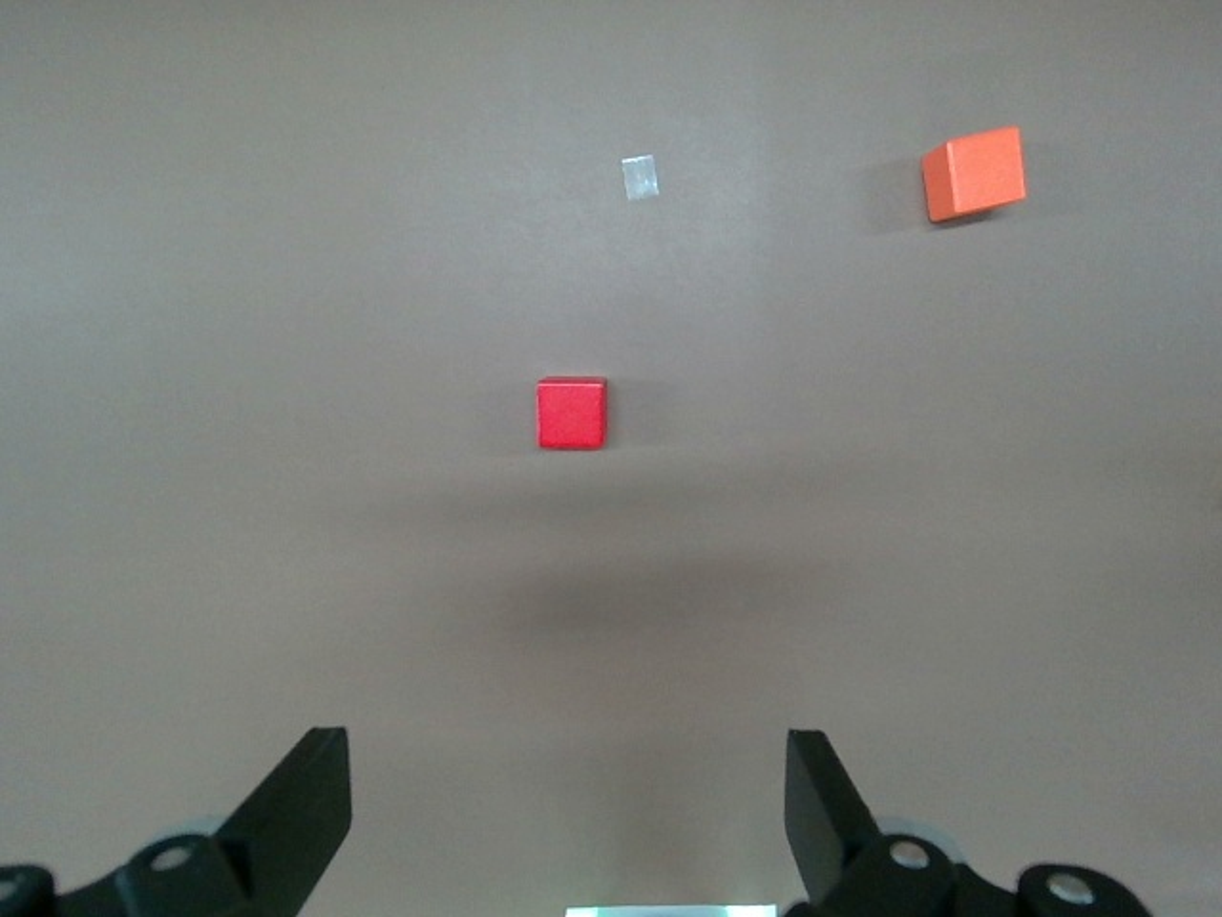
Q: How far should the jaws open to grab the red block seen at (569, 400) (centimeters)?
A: 5.0cm
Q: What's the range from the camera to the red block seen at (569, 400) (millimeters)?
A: 542mm
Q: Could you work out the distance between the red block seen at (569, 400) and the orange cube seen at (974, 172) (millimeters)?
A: 323mm
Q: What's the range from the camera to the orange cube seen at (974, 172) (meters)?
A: 0.508m
